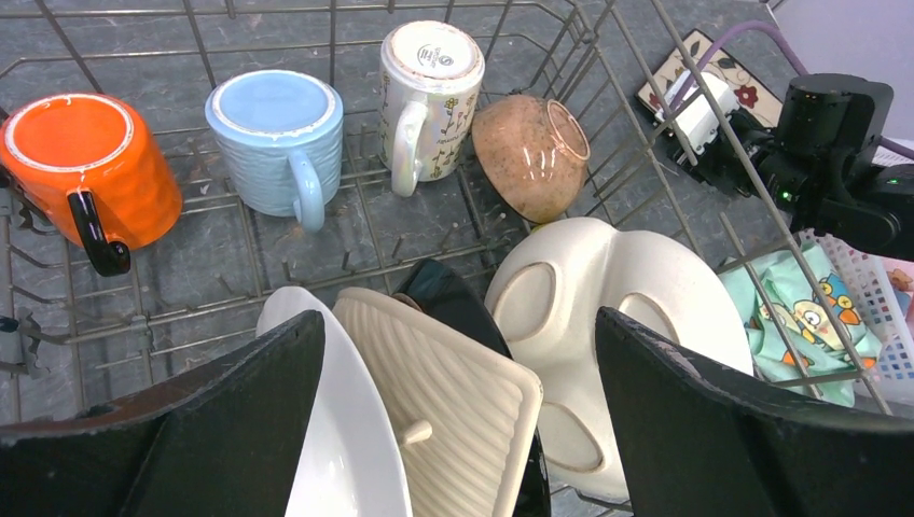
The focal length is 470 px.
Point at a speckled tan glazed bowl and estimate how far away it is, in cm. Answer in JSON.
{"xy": [531, 145], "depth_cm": 40.0}
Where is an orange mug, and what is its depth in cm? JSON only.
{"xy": [81, 155], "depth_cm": 30.0}
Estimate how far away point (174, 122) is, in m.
0.46
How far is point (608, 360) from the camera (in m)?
0.13
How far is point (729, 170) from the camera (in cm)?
48.0
